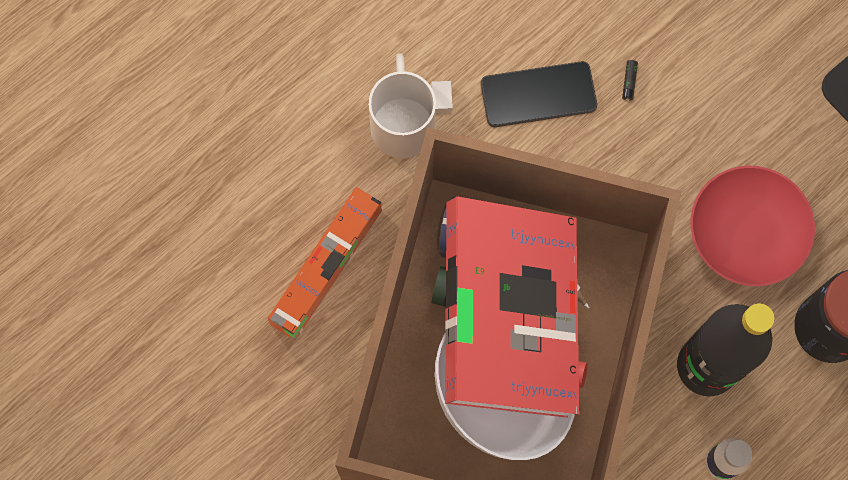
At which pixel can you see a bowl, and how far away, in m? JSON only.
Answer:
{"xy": [752, 225], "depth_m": 2.019}

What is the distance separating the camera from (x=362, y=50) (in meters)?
2.074

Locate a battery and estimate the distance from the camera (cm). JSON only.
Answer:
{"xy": [630, 80], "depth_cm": 205.2}

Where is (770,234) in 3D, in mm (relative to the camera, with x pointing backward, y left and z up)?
(-2017, -429, 7)

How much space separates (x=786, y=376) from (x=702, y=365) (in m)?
0.183

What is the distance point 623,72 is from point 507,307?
423mm

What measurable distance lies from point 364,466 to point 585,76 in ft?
1.962

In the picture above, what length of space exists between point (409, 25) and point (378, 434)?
525mm

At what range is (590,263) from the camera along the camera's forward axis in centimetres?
200.7

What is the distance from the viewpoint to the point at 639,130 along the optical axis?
2.052m

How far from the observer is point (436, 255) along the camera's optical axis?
2.007m

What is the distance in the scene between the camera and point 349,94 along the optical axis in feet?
6.757

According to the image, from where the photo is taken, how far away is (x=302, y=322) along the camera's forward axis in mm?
1954

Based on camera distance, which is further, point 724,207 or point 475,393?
point 724,207

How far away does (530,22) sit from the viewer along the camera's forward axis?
2.085m

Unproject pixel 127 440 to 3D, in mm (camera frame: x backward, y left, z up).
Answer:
(-1953, 356, -240)

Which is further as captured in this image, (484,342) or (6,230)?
(6,230)

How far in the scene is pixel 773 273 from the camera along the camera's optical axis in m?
1.990
